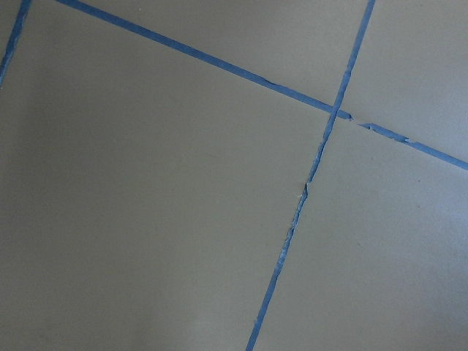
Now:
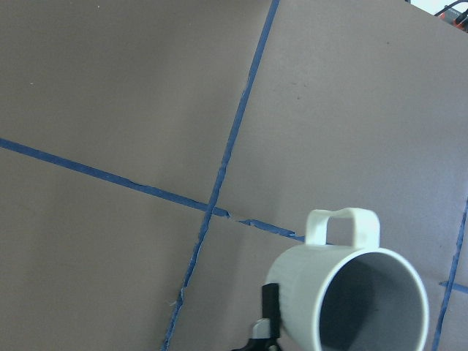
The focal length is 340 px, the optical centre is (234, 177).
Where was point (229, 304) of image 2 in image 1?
[347, 200]
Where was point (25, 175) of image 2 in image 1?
[173, 68]
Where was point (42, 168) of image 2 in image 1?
[188, 63]
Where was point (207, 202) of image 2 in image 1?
[332, 104]
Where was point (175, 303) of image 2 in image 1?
[301, 195]
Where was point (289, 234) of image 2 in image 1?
[403, 139]
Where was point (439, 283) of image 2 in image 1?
out of view
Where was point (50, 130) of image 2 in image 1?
[195, 25]
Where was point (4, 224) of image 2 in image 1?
[155, 114]
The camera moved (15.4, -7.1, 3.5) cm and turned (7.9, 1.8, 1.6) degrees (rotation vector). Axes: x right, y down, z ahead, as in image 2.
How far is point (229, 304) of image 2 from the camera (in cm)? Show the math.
In image 1: (347, 200)
Lens distortion: small
Corrected for the turn = (347, 200) rotated by (-7.9, -1.8, -1.6) degrees = (338, 244)
Disparity in x = 338 - 229 = 109 px
Pixels from centre = 338 - 234 = 104 px
Depth = (focal length * move right - pixels from centre * move ahead) / disparity = (340 * 15.4 - 104 * 3.5) / 109 = (5236 - 364) / 109 = 4872 / 109 = 44.7 cm
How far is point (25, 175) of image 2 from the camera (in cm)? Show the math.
In image 1: (173, 68)
Lens distortion: small
Corrected for the turn = (173, 68) rotated by (-7.9, -1.8, -1.6) degrees = (162, 119)
Disparity in x = 162 - 25 = 137 px
Pixels from centre = 162 - 234 = -72 px
Depth = (focal length * move right - pixels from centre * move ahead) / disparity = (340 * 15.4 - (-72) * 3.5) / 137 = (5236 - (-252)) / 137 = 5488 / 137 = 40.1 cm
